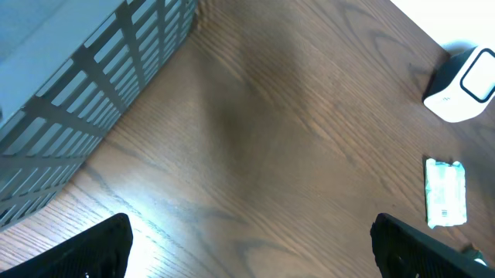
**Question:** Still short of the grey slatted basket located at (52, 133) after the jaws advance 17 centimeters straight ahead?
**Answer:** No

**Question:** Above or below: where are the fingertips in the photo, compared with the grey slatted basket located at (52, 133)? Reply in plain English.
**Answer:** In the photo, the fingertips are below the grey slatted basket located at (52, 133).

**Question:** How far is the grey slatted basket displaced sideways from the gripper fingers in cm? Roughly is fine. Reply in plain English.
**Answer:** 14 centimeters left, roughly.

